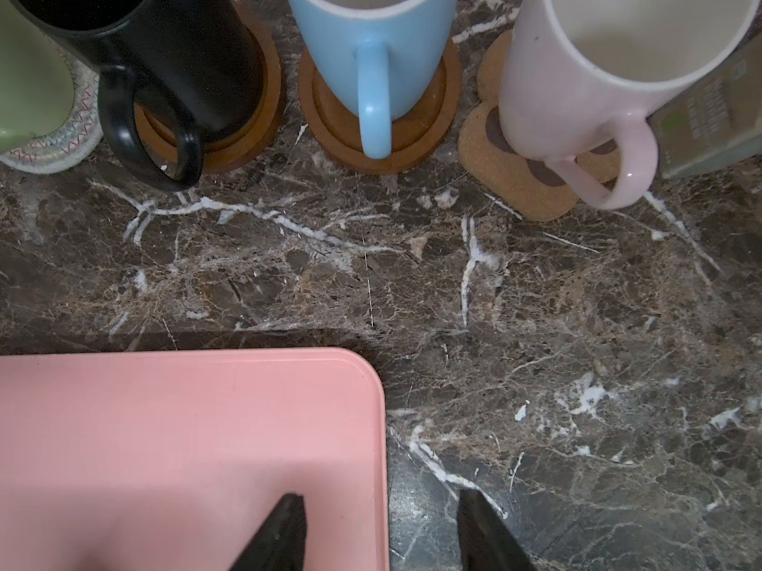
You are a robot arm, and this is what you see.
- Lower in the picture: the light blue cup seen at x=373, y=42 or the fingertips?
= the fingertips
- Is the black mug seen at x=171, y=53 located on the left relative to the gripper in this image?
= yes
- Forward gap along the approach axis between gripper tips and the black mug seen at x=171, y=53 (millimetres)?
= 139
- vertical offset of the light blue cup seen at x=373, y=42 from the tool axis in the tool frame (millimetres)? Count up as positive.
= +114
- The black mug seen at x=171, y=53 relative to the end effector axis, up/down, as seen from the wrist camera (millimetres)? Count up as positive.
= +115
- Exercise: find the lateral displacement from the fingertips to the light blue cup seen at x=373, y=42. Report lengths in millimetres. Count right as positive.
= -1
